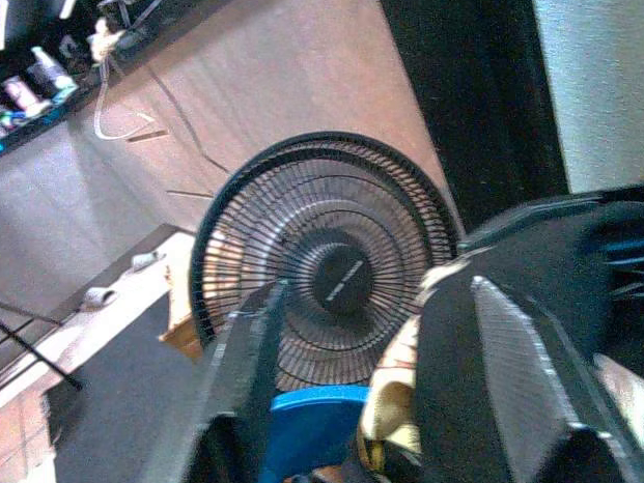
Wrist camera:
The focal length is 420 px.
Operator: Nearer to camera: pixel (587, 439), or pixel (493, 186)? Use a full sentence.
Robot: Of pixel (587, 439) and pixel (493, 186), nearest the camera position is pixel (587, 439).
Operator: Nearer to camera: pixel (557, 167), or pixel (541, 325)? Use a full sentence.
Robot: Of pixel (557, 167) and pixel (541, 325), nearest the camera position is pixel (541, 325).
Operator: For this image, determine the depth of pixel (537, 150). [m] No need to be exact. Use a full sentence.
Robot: From the lens, pixel (537, 150) is about 0.44 m away.
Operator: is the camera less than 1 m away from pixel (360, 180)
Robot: yep
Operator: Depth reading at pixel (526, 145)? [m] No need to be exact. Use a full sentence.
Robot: The distance from the camera to pixel (526, 145) is 0.44 m.
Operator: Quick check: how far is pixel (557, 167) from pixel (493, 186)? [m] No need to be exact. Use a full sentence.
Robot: The vector from pixel (557, 167) to pixel (493, 186) has a length of 0.07 m.
